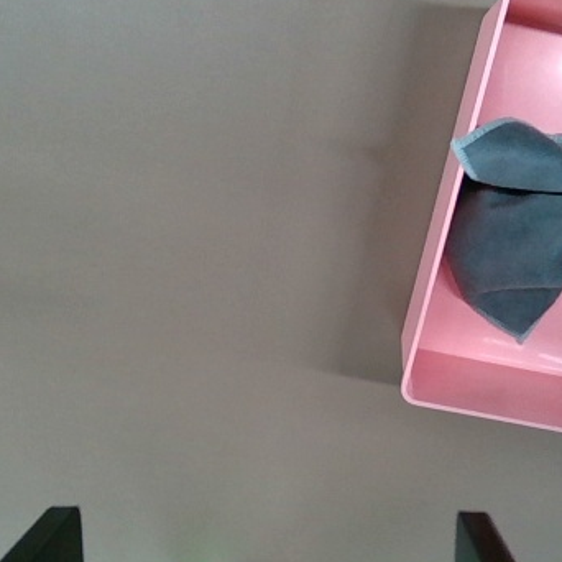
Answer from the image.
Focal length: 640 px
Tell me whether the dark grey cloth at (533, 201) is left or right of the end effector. right
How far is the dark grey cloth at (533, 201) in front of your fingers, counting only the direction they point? 326 millimeters
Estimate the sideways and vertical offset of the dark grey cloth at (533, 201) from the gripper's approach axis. right 177 millimeters, up 92 millimeters
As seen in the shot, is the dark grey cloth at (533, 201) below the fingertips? no
